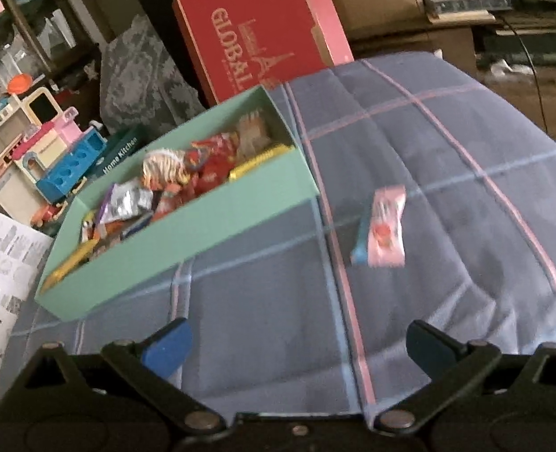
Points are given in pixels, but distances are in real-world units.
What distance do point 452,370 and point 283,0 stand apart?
71.5 centimetres

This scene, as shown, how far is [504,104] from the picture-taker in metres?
0.326

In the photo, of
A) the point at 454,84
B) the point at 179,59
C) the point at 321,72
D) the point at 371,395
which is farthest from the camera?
the point at 179,59

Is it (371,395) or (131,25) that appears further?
(131,25)

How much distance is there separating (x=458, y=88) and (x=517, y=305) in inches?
12.84

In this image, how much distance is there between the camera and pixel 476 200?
0.241 m

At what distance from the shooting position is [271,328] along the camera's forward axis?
9.63 inches

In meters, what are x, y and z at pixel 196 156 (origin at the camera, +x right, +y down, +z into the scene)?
(-0.115, -0.099, 0.452)

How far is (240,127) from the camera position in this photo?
0.444m

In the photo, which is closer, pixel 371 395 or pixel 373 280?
pixel 371 395

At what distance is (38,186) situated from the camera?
0.847 meters

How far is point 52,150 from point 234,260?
3.243ft

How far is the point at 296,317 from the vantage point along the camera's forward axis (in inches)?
9.57

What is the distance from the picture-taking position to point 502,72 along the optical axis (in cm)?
63.2

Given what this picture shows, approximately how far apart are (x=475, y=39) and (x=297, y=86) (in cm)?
51.7

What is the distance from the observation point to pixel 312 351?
0.217 meters

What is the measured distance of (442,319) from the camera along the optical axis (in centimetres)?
19.0

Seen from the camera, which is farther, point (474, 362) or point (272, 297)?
point (272, 297)

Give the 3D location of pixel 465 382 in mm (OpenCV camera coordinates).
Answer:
(42, 35, 60)

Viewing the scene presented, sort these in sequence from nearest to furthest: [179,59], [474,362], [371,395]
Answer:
1. [474,362]
2. [371,395]
3. [179,59]

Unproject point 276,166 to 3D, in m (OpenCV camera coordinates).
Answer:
(-0.001, -0.055, 0.303)

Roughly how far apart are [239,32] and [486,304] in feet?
2.245

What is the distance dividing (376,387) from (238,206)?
0.208 m
